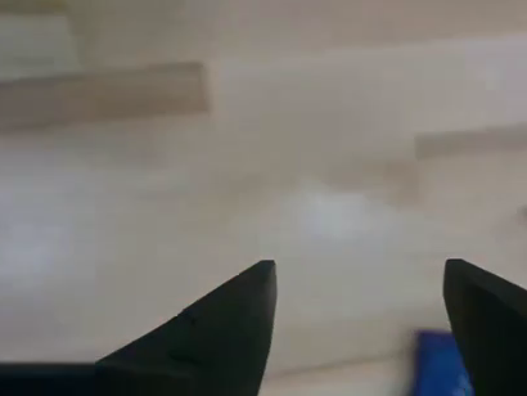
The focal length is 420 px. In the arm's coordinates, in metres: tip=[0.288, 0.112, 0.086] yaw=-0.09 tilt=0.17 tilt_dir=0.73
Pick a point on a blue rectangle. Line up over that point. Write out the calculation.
Blue rectangle: pixel (437, 378)
Going straight down, the gripper lands at: (323, 196)
Gap right in the picture ~ 0.058 m
Gap up in the picture ~ -0.096 m
Picture right, in the arm's axes = (cos(yaw), sin(yaw)) = (cos(-0.09), sin(-0.09)) = (0.996, -0.090)
Picture up, in the arm's axes = (-sin(yaw), cos(yaw)) = (0.090, 0.996)
Move = gap right * picture right + gap up * picture up = 0.058 * (0.996, -0.090) + (-0.096) * (0.090, 0.996) = (0.049, -0.101) m
New position = tip + move = (0.288, 0.112) + (0.049, -0.101) = (0.337, 0.011) m
Length of the move = sqrt(0.049**2 + (-0.101)**2) = 0.112 m
Lined up before moving (within 0.02 m)? 0.112 >= 0.02, so no
